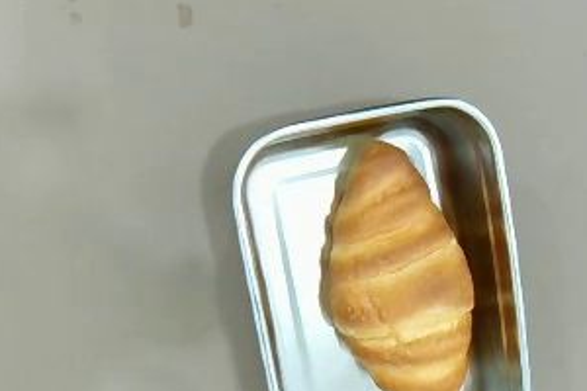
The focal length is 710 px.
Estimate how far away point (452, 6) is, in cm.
34.8
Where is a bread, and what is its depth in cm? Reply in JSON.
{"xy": [400, 282], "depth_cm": 32.0}
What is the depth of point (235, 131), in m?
0.350
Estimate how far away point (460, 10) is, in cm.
34.9
